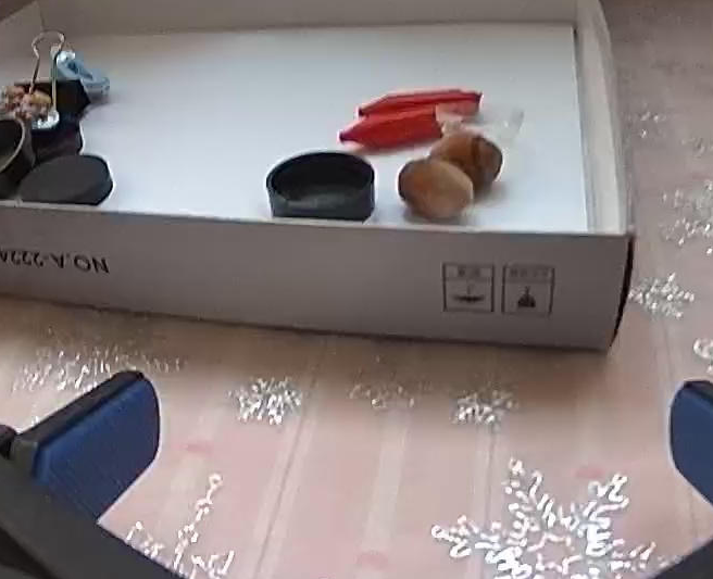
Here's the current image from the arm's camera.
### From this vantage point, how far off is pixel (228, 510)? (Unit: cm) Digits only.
17.2

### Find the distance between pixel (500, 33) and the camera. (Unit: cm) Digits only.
36.2

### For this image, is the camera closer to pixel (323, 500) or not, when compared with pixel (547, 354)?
Yes

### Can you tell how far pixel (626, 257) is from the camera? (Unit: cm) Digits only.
18.3

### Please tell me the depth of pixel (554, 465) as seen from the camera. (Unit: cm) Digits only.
17.4

